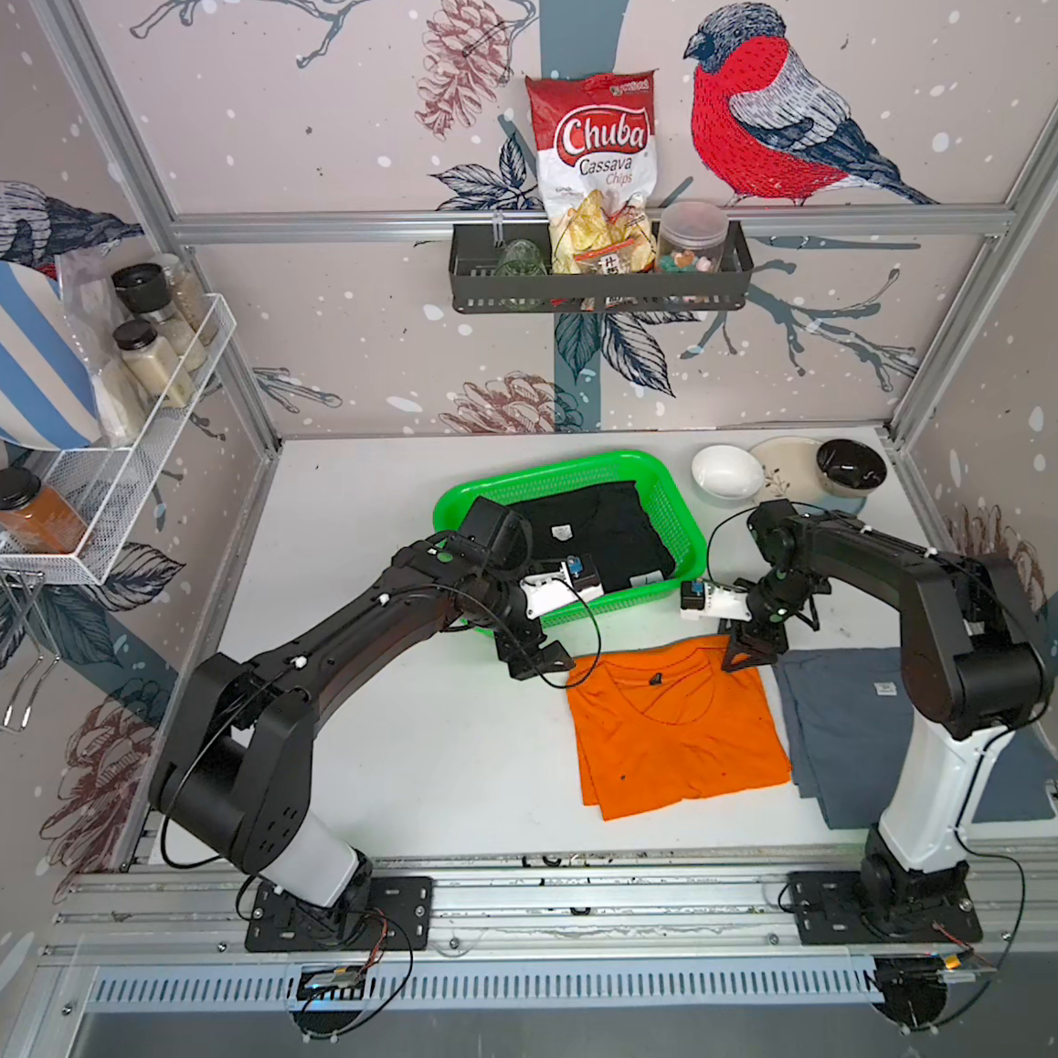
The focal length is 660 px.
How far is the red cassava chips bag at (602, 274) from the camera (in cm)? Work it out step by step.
Actual size ≈ 14.5 cm
Opposite edges: (551, 274), (654, 273)
Size in the image = √((654 - 551)² + (274 - 273)²) = 103 px
Depth = focal length × actual size / size in the image = 660 × 14.5 / 103 = 92.9 cm
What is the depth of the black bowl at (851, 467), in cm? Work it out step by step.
Actual size ≈ 12.2 cm
Opposite edges: (815, 467), (887, 467)
Size in the image = 887 - 815 = 72 px
Depth = focal length × actual size / size in the image = 660 × 12.2 / 72 = 111.8 cm
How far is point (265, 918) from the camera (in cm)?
73.9
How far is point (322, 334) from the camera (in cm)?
111.5
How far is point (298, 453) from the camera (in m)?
1.239
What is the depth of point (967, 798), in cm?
58.9
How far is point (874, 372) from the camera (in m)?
1.226
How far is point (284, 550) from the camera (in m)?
1.077
